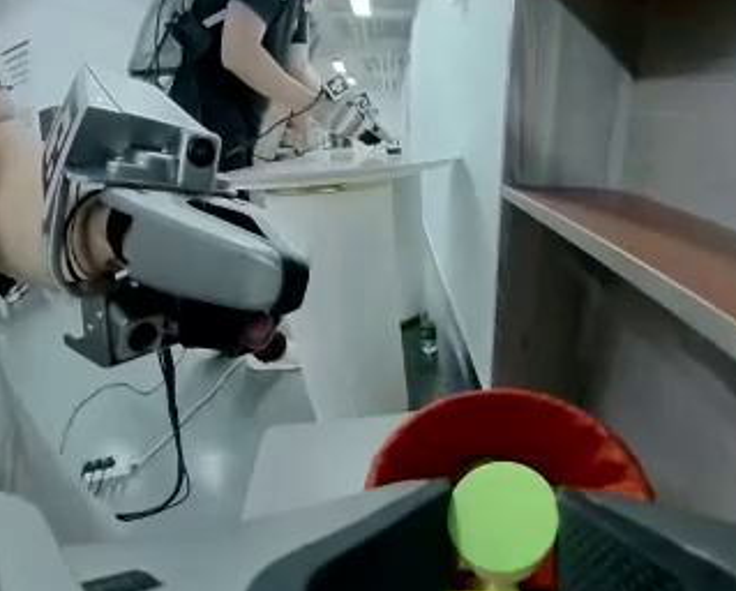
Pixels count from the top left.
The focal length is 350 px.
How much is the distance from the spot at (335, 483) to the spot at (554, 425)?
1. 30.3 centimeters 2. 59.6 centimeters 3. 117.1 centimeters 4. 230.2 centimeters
1
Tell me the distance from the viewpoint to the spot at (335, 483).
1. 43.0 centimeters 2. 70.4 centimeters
1
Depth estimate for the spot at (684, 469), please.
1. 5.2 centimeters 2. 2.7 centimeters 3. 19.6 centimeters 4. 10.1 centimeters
3
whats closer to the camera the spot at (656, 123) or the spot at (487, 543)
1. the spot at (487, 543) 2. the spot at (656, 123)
1
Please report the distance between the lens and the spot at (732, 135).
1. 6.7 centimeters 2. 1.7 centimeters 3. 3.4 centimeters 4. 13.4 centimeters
4
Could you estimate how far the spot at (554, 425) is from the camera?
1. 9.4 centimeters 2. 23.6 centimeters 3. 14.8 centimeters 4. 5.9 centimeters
2
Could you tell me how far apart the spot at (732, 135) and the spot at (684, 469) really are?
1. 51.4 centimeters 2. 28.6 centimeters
2
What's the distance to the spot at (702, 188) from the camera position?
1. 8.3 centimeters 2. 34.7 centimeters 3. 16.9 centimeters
3
